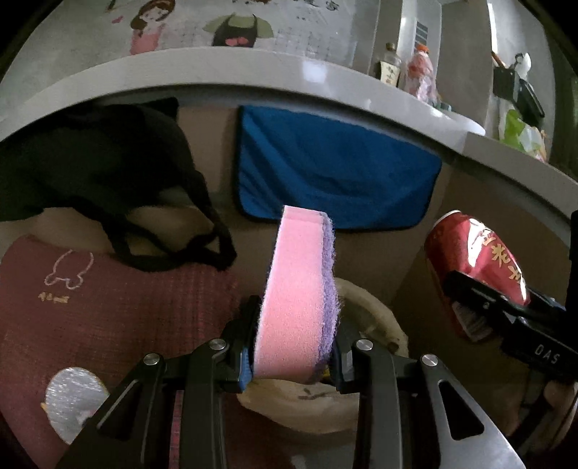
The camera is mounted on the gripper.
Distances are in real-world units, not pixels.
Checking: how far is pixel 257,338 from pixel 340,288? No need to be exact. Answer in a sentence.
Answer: Measured point to point, pixel 257,338 and pixel 340,288 are 31 centimeters apart.
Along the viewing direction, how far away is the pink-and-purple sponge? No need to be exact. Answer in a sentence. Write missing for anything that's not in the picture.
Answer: The pink-and-purple sponge lies at roughly 9 centimeters from the camera.
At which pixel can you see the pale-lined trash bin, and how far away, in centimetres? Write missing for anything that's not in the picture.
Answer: 376,318, 33 centimeters
